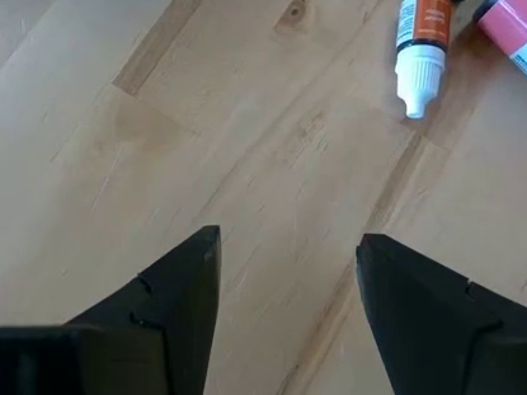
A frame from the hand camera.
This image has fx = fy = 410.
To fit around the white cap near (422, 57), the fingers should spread 1.5cm.
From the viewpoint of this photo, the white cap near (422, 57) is 15.1cm away.
